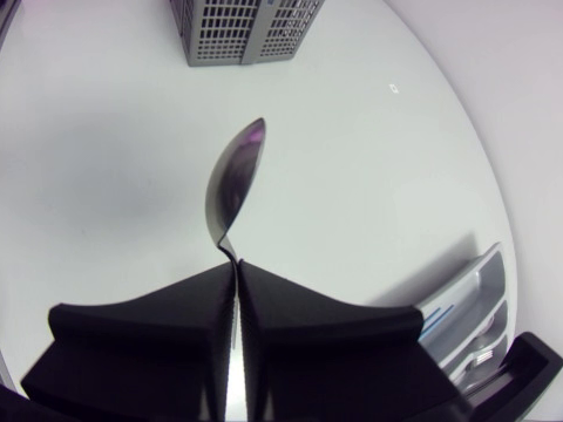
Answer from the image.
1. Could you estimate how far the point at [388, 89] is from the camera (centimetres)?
~38.4 cm
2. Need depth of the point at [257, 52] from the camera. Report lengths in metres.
~0.267 m
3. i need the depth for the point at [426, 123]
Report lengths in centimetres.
~39.8 cm
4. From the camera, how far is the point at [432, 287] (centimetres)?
~31.2 cm
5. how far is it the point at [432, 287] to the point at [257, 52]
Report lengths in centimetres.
~37.1 cm
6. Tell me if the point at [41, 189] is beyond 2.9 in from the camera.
yes
